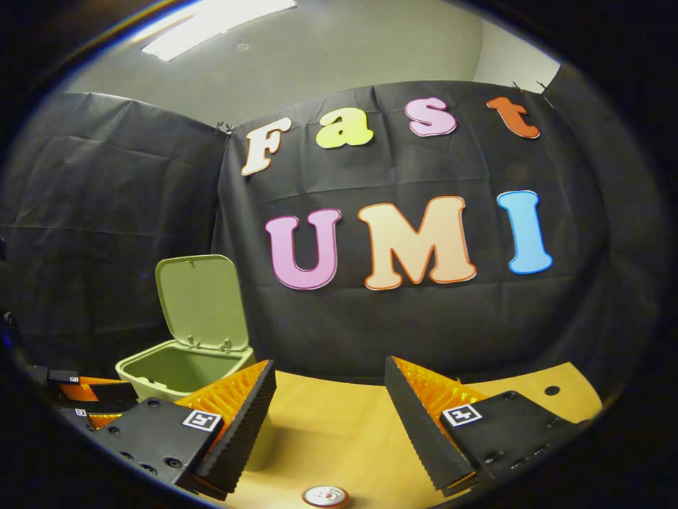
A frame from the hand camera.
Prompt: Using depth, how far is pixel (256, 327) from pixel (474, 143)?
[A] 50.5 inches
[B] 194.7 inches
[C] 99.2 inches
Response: A

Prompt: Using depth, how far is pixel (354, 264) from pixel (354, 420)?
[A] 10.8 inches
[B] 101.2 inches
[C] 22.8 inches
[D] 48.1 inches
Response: C

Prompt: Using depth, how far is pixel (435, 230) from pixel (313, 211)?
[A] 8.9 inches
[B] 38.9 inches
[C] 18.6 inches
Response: C

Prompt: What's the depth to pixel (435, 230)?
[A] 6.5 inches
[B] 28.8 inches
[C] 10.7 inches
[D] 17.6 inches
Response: B

